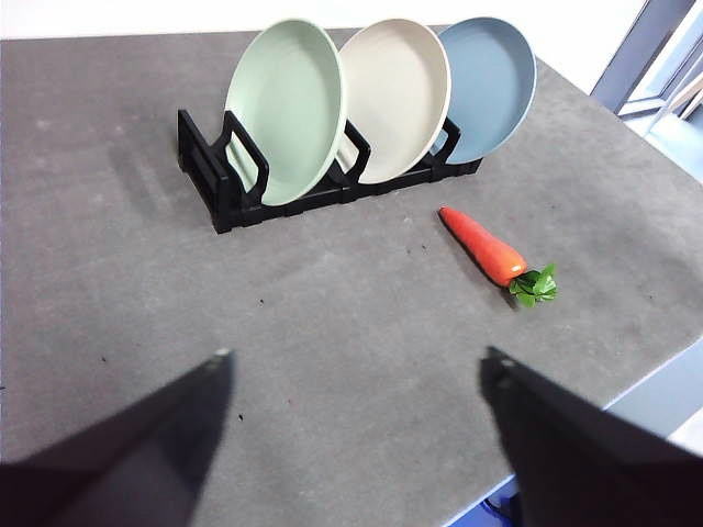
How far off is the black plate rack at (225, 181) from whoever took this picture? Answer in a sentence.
The camera sees the black plate rack at (225, 181) at a depth of 48.9 centimetres.
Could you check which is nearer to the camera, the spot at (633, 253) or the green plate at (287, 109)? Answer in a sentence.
In this photo, of the spot at (633, 253) and the green plate at (287, 109), the one closer to the camera is the green plate at (287, 109).
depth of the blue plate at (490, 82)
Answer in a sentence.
The depth of the blue plate at (490, 82) is 68.3 centimetres.
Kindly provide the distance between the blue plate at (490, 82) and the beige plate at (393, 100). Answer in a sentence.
distance from the blue plate at (490, 82) to the beige plate at (393, 100) is roughly 15.6 centimetres
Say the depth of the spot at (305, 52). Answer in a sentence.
Seen from the camera, the spot at (305, 52) lies at a depth of 54.2 centimetres.
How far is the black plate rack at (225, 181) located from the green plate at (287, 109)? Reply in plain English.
Straight-line distance, the black plate rack at (225, 181) to the green plate at (287, 109): 13.1 centimetres.
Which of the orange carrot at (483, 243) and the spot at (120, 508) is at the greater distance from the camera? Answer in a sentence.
Of the orange carrot at (483, 243) and the spot at (120, 508), the camera is farther from the orange carrot at (483, 243).
